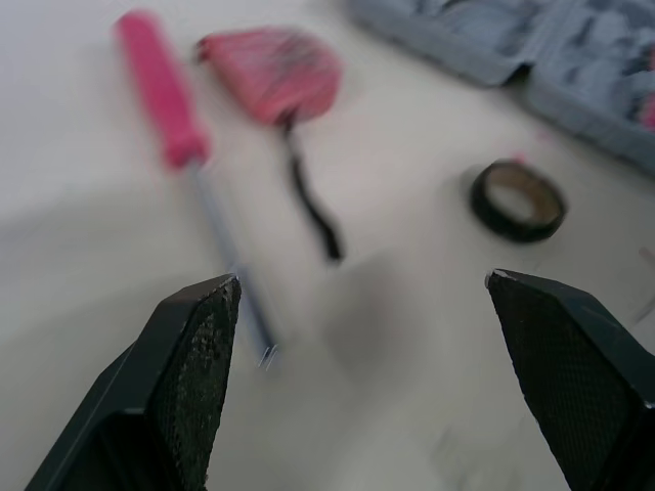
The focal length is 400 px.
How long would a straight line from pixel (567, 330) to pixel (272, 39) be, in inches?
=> I get 7.5 inches.
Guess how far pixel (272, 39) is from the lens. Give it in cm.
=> Depth: 20.1 centimeters.
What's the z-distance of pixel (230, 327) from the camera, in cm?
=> 9.4 centimeters, roughly.
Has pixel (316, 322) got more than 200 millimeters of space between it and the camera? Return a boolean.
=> false
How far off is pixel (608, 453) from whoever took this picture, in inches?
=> About 2.4 inches from the camera.
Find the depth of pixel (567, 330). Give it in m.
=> It's about 0.071 meters away.
